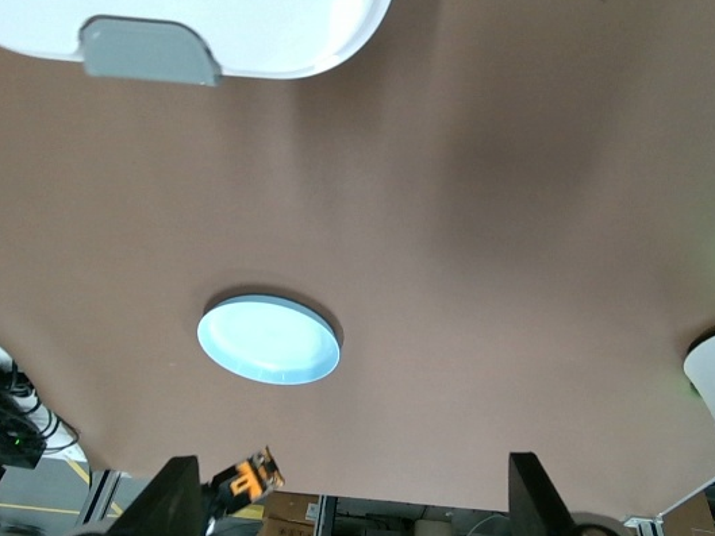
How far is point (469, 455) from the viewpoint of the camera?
2.948 ft

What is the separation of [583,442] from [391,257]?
518mm

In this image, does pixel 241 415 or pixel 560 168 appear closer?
pixel 560 168

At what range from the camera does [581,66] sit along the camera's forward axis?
390 mm

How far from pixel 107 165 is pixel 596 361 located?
611 millimetres

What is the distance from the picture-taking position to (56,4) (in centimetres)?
24.9

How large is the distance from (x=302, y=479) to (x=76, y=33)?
0.963 m

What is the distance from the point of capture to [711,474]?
0.869 metres

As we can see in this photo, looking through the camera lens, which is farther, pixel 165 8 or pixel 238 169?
pixel 238 169

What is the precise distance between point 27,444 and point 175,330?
22.06 inches

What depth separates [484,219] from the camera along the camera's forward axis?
0.510 m

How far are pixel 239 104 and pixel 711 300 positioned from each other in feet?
1.757

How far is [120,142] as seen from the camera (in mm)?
494

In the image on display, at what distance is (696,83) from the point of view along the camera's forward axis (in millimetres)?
387

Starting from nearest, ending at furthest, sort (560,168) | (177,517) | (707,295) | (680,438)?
1. (177,517)
2. (560,168)
3. (707,295)
4. (680,438)

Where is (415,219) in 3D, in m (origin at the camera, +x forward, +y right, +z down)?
(0.520, 0.058, -0.048)

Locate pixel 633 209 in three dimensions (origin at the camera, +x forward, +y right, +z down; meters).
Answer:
(0.480, 0.262, -0.055)

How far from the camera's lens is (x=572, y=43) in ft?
1.241

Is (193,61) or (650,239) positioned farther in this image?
(650,239)

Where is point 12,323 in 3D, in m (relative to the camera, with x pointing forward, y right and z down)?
(0.743, -0.473, 0.077)

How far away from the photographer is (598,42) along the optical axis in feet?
1.230

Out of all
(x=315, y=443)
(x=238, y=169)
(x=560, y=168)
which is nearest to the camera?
(x=560, y=168)

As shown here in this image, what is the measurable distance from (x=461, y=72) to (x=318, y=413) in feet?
1.967
